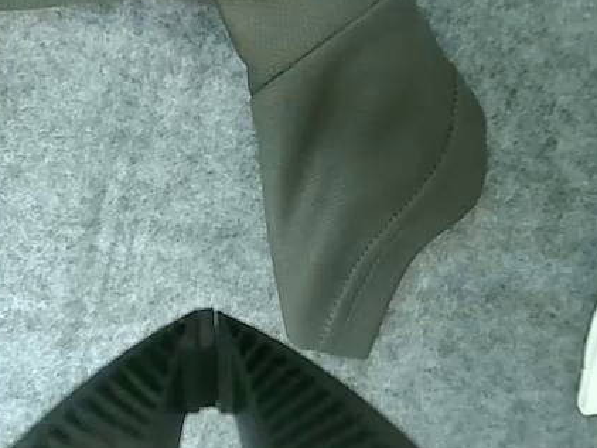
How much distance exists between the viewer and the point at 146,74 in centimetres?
19.3

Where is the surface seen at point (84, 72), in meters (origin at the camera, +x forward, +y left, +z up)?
(0.191, 0.066, 0.046)

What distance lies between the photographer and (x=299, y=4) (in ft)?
0.54

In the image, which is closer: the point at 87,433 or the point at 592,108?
the point at 87,433

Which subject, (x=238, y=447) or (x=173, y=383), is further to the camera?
(x=238, y=447)

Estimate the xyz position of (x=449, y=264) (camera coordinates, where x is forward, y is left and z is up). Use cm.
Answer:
(21.6, -5.0, -1.4)

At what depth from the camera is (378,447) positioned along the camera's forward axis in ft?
0.31

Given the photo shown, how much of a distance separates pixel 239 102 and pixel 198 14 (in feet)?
0.09

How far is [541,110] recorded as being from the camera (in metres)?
0.21

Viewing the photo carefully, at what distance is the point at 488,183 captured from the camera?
210 millimetres

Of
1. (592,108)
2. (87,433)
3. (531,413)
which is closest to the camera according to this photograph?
(87,433)

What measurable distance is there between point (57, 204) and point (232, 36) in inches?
3.11

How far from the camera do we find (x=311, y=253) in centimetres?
19.7

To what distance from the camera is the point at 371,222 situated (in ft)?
0.63

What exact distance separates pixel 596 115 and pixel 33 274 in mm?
187

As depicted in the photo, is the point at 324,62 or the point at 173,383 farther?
the point at 324,62

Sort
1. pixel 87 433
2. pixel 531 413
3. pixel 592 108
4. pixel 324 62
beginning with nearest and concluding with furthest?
pixel 87 433 → pixel 324 62 → pixel 592 108 → pixel 531 413

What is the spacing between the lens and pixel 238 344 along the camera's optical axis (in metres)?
0.12

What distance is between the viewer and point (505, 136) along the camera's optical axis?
206 millimetres

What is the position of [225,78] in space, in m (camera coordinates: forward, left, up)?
(0.195, 0.022, 0.045)

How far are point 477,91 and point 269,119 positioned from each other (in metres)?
0.07

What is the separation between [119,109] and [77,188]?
2.9 cm

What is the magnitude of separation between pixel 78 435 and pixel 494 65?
0.16m
